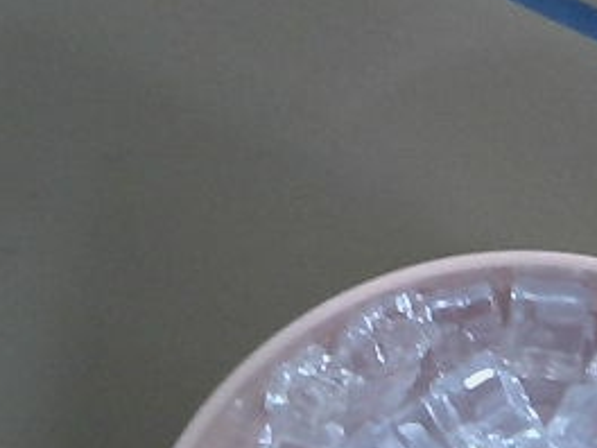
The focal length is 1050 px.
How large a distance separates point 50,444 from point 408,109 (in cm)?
16.8

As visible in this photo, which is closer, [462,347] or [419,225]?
[462,347]

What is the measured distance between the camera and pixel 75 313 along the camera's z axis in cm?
36.7

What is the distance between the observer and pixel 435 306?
0.311 meters

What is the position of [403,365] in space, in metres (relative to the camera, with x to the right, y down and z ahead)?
(0.031, 0.042, 0.312)

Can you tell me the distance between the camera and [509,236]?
35.3 centimetres

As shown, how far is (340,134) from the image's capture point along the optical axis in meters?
0.353

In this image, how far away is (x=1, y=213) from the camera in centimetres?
36.5

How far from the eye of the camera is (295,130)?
35.4 cm

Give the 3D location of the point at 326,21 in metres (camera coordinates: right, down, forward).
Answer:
(0.009, -0.068, 0.349)

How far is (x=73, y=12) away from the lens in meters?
0.355

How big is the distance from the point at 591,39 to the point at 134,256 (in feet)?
0.564

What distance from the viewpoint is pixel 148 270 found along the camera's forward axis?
36.4 cm

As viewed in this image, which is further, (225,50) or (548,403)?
(225,50)

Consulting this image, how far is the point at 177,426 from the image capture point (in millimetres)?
368

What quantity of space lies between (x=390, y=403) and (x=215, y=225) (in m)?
0.089

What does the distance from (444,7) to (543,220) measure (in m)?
0.080

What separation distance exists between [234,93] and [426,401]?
0.121 m

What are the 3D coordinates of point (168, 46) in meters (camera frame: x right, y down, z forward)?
(-0.044, -0.060, 0.354)

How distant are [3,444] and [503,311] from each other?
18.1 centimetres

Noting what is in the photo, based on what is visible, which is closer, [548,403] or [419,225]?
[548,403]
